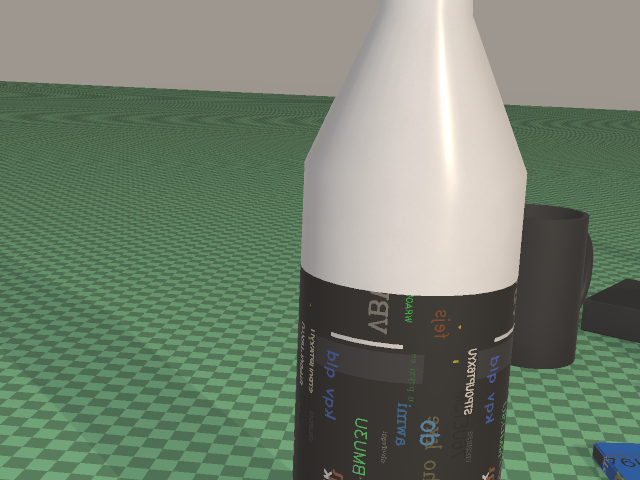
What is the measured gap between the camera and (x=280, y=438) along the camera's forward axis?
530 millimetres

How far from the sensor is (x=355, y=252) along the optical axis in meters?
0.284

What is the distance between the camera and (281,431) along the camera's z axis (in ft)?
1.772

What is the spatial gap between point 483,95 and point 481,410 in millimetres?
103

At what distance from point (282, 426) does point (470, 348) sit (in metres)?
0.280

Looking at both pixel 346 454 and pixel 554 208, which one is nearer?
pixel 346 454

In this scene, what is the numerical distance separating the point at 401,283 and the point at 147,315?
0.514m

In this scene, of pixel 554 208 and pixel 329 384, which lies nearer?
pixel 329 384

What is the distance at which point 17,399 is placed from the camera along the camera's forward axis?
1.875 feet

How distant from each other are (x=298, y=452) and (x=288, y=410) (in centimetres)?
25.6

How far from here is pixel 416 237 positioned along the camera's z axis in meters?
0.277

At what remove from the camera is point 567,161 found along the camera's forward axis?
6.922 ft

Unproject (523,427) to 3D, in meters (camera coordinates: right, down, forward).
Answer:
(0.127, 0.117, 0.561)

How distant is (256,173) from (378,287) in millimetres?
1408

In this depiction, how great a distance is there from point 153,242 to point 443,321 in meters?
0.799

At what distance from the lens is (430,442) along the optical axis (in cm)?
29.1

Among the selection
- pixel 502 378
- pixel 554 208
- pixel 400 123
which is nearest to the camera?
pixel 400 123

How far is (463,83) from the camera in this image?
0.282m

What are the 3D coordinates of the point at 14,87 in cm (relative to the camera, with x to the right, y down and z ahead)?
(-150.4, -75.1, 443.3)

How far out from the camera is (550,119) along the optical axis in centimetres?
367.4

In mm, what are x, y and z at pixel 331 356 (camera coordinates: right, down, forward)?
(4, 38, 296)

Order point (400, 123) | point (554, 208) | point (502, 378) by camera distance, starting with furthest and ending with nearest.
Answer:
point (554, 208)
point (502, 378)
point (400, 123)
